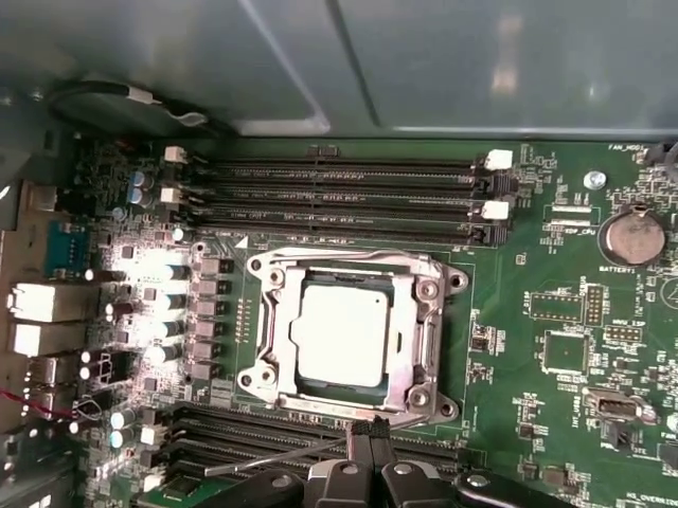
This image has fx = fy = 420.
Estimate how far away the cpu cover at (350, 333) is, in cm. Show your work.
Physical size: about 8.4 cm
Opposite edges: (257, 325), (440, 342)
Size in the image = sqrt((440 - 257)^2 + (342 - 325)^2) = 184 px
Depth = focal length * physical size / size in the image = 420 * 8.4 / 184 = 19.2 cm
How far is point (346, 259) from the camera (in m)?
0.19
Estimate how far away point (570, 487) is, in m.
0.17
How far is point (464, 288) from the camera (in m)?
0.18
